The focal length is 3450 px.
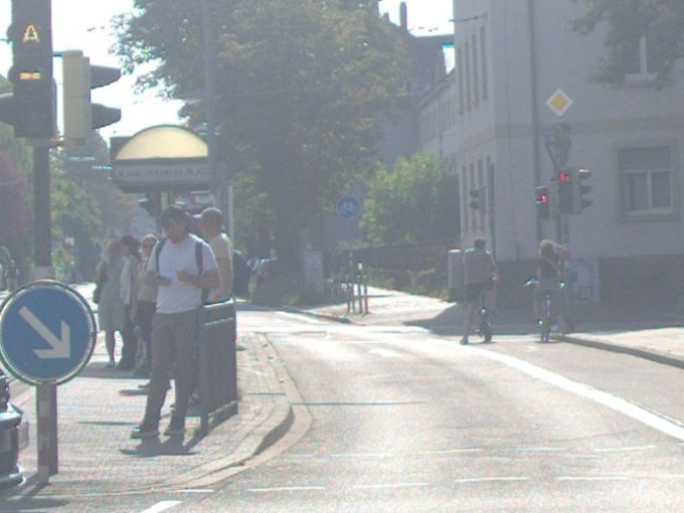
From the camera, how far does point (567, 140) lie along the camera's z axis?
77876 millimetres

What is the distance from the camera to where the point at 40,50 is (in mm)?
22467

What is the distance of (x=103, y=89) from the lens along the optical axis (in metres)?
22.6

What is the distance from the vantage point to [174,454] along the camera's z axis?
24.4 meters

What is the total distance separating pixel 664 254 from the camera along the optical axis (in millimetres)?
77292

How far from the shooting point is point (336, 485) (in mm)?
21628

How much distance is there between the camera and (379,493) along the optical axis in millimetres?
21052

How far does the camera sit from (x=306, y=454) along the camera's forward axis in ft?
83.0

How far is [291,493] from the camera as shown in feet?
68.7
